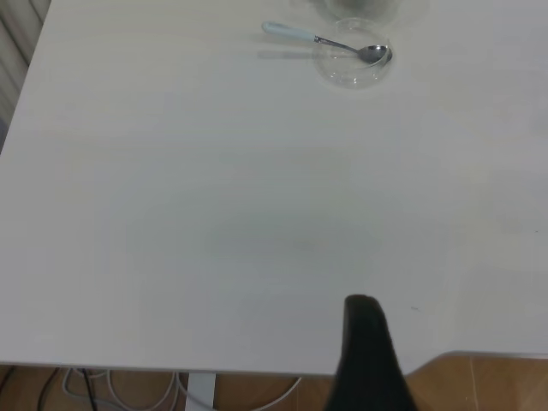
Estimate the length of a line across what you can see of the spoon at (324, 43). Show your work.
Real size ≈ 14.7 cm
Endpoints: (265, 31), (391, 58)
Size in the image = √((391 − 265)² + (58 − 31)²) = 129 px
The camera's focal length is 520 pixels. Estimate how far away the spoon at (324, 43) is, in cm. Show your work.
Distance = focal length × real size / size in the image = 520 × 14.7 / 129 = 59.3 cm
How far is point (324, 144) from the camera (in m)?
0.55
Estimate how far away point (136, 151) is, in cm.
54.5
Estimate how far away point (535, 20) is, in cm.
61.6
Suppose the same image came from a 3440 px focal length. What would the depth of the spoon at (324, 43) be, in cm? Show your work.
Distance = focal length × real size / size in the image = 3440 × 14.7 / 129 = 392.0 cm
